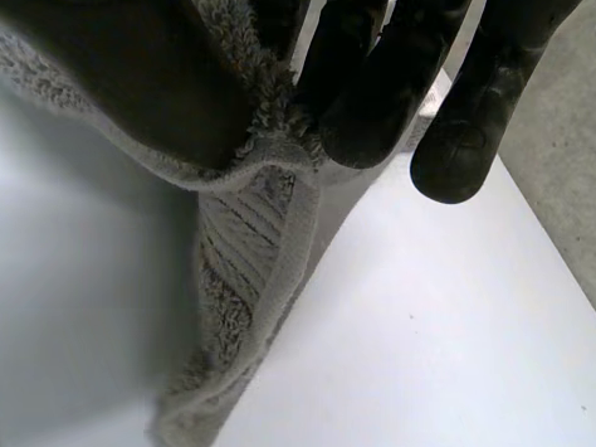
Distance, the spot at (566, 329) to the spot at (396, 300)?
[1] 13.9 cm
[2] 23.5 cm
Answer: 2
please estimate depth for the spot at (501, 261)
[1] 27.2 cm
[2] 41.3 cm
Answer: 2
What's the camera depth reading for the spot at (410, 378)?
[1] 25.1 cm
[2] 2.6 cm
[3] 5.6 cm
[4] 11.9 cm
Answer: 1
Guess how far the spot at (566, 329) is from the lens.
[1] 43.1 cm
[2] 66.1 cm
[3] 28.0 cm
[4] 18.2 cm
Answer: 1
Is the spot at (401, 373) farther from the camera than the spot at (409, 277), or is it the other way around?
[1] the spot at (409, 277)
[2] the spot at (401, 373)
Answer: 1
